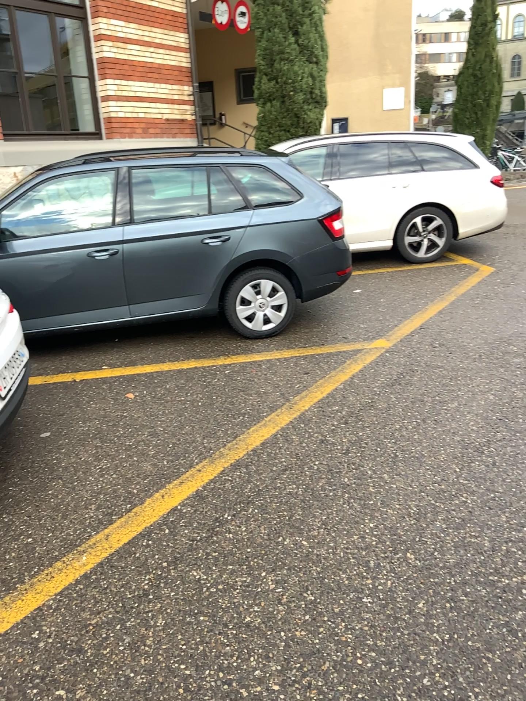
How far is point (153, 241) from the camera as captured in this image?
434 centimetres

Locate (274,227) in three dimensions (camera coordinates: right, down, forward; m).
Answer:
(0.09, -0.89, 4.50)

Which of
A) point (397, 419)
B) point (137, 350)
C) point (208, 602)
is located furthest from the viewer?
point (137, 350)

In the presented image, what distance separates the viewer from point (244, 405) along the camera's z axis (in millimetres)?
3586

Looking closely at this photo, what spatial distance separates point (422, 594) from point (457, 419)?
1.42 meters

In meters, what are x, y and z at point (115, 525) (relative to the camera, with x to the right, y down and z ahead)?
(-0.63, 0.79, 2.51)

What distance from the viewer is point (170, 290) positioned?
445cm

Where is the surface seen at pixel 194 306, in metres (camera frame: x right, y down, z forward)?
(-0.52, -0.28, 4.52)

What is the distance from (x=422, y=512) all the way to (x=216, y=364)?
2.05 m

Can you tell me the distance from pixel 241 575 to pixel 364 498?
0.71m

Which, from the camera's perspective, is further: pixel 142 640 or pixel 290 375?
pixel 290 375

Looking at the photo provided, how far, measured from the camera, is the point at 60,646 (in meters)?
1.92

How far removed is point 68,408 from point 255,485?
1.49 metres

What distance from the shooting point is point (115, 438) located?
10.7 ft

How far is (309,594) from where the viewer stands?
82.6 inches

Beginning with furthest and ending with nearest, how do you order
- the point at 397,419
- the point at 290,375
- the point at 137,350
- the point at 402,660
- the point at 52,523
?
the point at 137,350 → the point at 290,375 → the point at 397,419 → the point at 52,523 → the point at 402,660

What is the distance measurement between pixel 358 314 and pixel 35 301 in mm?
2534

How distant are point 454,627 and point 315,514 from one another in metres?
0.76

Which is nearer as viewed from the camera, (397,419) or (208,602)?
(208,602)

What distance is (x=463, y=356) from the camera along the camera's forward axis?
4121mm

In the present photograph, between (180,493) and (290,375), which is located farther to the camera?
(290,375)

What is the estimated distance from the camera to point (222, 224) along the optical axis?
4.46 metres

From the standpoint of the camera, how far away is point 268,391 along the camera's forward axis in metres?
3.76
